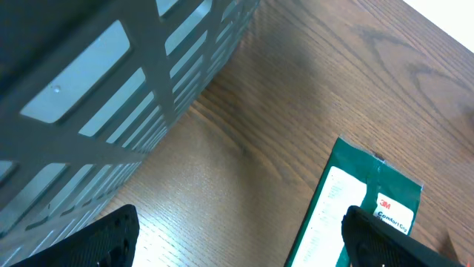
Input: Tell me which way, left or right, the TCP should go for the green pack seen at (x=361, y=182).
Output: Right
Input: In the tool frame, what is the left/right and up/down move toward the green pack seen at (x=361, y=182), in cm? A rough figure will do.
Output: Right: 16 centimetres and down: 12 centimetres
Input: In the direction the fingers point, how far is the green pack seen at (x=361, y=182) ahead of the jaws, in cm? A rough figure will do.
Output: 18 centimetres
